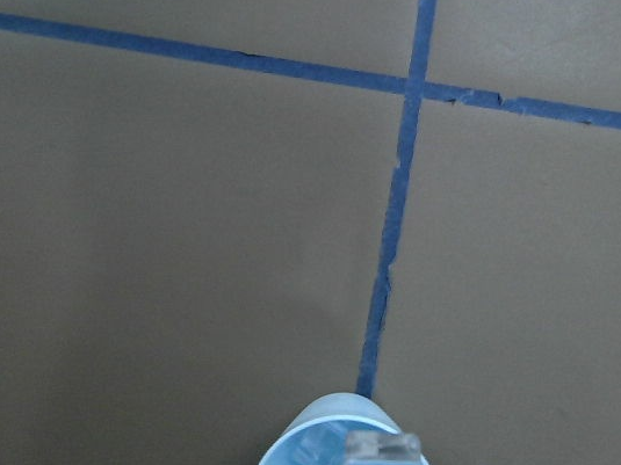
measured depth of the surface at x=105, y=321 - 12 inches.
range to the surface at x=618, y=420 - 11 inches.
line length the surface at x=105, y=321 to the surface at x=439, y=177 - 8 inches.
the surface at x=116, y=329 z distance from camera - 12 inches.
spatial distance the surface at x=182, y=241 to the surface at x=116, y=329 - 2 inches.
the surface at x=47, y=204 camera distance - 12 inches.
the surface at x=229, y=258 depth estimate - 12 inches.
